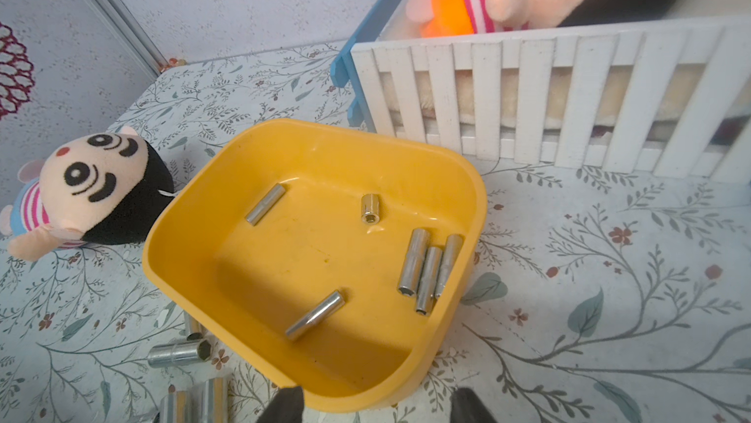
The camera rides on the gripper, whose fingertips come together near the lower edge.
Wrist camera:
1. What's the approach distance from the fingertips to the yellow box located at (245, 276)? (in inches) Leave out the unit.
7.1
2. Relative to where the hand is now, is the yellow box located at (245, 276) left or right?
left
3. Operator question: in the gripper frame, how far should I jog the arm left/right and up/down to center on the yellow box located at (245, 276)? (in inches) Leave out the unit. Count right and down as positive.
-4.6, 3.4
